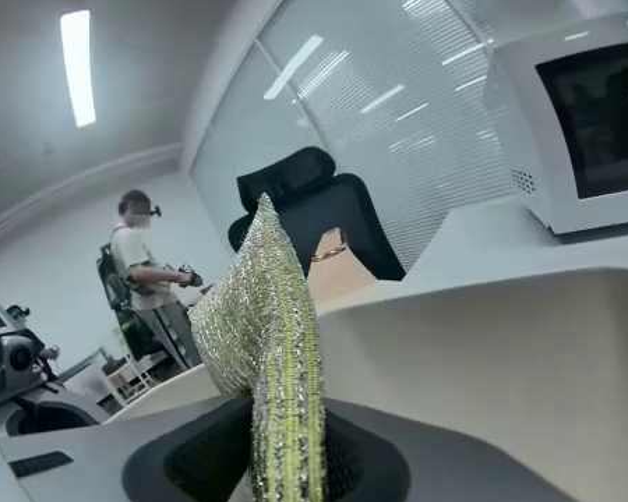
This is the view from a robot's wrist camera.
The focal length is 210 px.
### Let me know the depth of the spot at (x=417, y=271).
35 cm.

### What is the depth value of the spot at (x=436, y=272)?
32 cm.

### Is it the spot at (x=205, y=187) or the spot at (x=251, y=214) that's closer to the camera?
The spot at (x=251, y=214).

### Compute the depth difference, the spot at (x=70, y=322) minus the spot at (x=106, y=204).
-60 cm.

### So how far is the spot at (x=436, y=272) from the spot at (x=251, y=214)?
53 cm.

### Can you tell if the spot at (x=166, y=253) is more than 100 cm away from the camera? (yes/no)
Yes.

